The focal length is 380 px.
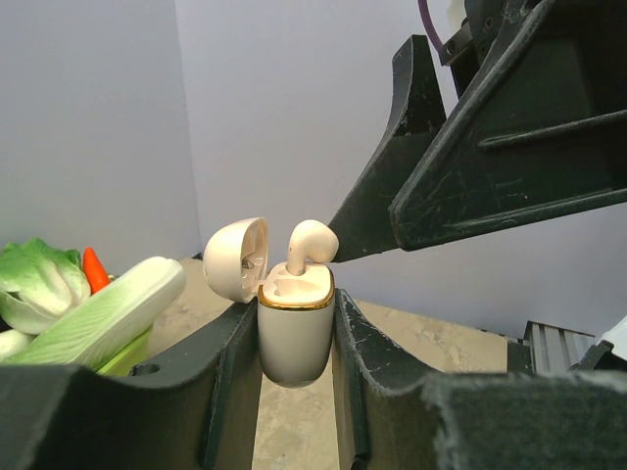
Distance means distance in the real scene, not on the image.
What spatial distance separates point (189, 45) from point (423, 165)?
821mm

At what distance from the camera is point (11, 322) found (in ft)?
1.60

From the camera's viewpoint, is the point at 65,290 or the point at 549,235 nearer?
the point at 65,290

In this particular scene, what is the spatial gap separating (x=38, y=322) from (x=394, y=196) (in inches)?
20.13

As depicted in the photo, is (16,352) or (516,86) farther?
(16,352)

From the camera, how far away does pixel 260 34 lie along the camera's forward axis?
2.292 feet

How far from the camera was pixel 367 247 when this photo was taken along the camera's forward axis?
158 mm

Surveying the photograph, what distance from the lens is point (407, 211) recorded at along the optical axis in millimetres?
99

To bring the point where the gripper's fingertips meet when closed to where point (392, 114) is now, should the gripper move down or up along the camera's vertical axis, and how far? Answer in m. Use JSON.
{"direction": "up", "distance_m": 0.085}

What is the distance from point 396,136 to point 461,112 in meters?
0.07

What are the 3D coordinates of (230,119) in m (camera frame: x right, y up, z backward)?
(-0.185, 0.245, -0.790)

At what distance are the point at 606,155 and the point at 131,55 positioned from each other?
2.579 feet

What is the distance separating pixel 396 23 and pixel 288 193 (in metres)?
0.36

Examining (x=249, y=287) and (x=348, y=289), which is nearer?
(x=249, y=287)

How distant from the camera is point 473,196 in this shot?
104 mm

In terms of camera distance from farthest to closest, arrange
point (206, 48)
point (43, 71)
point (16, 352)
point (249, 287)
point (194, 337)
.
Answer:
1. point (206, 48)
2. point (43, 71)
3. point (16, 352)
4. point (249, 287)
5. point (194, 337)

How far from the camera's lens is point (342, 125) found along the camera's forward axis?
0.69m

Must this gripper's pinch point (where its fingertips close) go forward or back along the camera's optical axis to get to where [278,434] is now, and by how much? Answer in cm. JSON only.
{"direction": "forward", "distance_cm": 30.3}

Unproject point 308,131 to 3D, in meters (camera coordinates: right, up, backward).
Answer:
(-0.022, 0.201, -0.722)

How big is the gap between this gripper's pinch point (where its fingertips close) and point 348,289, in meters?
0.66

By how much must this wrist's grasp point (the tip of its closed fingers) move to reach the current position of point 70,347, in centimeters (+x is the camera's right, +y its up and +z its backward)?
(-26.5, -9.5, -26.4)

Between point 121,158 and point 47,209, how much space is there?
0.16 meters

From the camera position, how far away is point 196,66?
782mm

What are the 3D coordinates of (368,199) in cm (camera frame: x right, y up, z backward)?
(2.1, 1.6, -16.1)

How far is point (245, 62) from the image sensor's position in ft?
2.40

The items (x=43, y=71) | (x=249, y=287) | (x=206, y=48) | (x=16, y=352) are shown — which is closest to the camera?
(x=249, y=287)

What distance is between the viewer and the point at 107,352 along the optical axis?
0.44m
